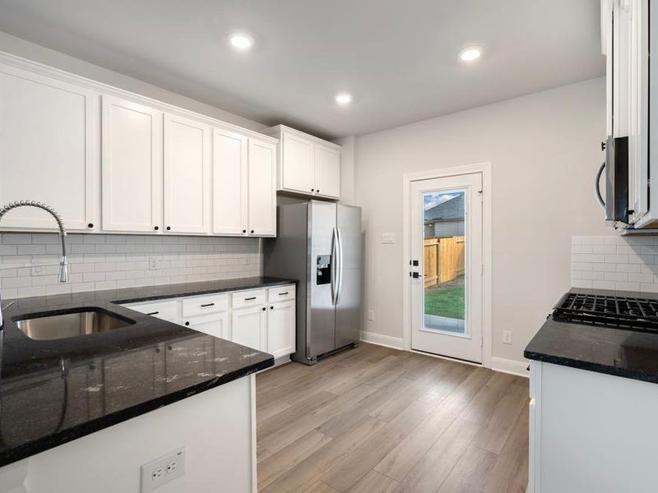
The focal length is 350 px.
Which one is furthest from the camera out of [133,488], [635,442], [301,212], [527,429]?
[301,212]

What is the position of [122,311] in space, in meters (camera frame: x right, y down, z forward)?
(-1.19, 0.37, 2.01)

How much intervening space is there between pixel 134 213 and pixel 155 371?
210 centimetres

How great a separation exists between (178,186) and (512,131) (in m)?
3.19

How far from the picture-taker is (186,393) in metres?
0.92

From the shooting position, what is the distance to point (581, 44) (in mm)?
2507

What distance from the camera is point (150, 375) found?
100 centimetres

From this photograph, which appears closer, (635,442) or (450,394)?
(635,442)

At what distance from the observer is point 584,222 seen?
305 centimetres

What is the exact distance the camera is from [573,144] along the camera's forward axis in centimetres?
311

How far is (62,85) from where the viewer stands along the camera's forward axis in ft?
7.79

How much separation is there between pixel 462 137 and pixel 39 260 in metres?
3.93

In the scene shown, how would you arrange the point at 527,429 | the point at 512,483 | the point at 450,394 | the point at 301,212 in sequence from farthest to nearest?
1. the point at 301,212
2. the point at 450,394
3. the point at 527,429
4. the point at 512,483

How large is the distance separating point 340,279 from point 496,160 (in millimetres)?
2036

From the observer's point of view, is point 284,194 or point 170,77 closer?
point 170,77

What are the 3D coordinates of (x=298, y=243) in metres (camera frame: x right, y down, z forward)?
(-0.32, -0.03, 3.77)

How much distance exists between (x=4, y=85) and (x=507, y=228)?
4064mm

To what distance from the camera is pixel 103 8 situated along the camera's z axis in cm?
210

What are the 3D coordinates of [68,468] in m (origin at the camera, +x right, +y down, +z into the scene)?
(-0.57, 0.49, 0.77)

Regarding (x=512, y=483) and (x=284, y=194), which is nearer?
(x=512, y=483)

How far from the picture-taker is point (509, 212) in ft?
11.4

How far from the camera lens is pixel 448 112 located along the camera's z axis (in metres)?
3.79

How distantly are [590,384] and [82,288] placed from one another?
10.5 feet
